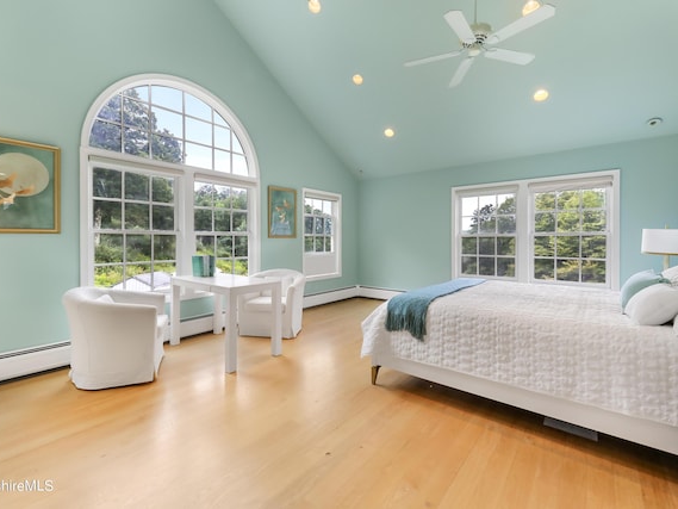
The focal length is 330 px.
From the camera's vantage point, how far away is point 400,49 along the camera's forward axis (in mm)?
3851

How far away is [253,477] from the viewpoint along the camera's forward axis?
1.65 metres

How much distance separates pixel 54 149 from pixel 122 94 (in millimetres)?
937

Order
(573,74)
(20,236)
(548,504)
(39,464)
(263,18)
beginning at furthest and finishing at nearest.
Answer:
(263,18)
(573,74)
(20,236)
(39,464)
(548,504)

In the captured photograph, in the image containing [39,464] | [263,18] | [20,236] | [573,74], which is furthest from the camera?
[263,18]

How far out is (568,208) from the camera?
4495 mm

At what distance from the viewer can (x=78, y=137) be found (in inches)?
123

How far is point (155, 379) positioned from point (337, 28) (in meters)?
4.19

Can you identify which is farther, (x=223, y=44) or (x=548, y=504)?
(x=223, y=44)

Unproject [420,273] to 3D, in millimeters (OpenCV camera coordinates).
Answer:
(1452, 340, 5846)

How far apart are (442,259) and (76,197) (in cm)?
490

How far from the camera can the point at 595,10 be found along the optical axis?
9.52 ft

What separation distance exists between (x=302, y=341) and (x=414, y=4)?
149 inches

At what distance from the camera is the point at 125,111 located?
11.5ft

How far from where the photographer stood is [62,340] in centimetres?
308

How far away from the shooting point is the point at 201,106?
4.18 m

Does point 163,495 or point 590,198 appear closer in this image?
point 163,495

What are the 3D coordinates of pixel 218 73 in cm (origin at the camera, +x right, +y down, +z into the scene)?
(-153, -232, 424)

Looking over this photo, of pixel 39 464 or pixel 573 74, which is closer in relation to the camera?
pixel 39 464

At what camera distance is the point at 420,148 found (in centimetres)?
529

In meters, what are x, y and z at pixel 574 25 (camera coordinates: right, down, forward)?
(2.23, -2.15, 3.06)

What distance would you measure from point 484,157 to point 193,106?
4166mm

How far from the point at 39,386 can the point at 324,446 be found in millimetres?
2434
